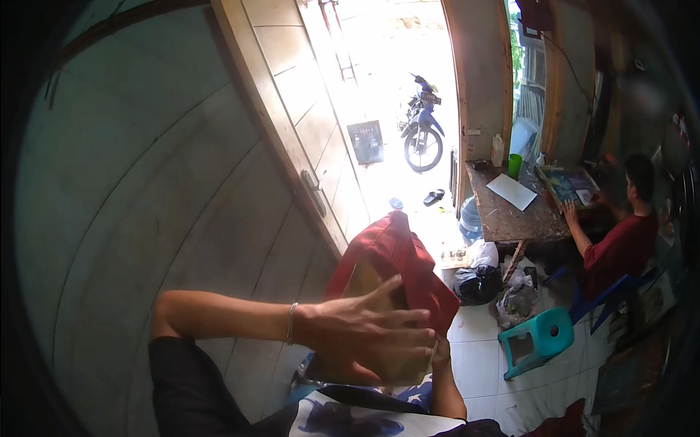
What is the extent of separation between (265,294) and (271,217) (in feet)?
1.10

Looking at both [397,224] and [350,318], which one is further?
[397,224]

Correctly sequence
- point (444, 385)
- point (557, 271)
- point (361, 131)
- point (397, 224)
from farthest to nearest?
point (361, 131) → point (557, 271) → point (444, 385) → point (397, 224)

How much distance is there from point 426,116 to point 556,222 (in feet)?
7.14

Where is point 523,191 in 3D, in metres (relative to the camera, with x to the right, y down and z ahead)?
(1.074, -0.172, 1.151)

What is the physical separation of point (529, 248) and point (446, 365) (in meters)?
1.48

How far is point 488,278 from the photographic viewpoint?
1.32 meters

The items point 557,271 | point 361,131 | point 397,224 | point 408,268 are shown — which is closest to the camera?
point 408,268

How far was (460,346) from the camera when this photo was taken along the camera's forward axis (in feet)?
3.95

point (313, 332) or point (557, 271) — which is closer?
point (313, 332)

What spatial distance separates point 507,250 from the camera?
62.42 inches

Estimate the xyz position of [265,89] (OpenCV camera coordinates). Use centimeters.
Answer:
(-29.9, -41.6, 59.0)

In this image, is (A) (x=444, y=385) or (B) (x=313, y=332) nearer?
(B) (x=313, y=332)

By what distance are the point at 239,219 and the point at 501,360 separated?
1.74 meters

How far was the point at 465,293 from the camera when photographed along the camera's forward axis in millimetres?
1336

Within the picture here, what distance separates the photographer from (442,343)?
51.2cm

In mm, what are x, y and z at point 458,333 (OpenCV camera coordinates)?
(683, 782, 1258)

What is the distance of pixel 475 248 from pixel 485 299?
1.501ft

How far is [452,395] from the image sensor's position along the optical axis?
39.0 centimetres

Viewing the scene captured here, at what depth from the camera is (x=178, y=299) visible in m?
0.22

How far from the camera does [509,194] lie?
1163mm

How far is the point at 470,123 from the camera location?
4.259ft

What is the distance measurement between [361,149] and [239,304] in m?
3.27
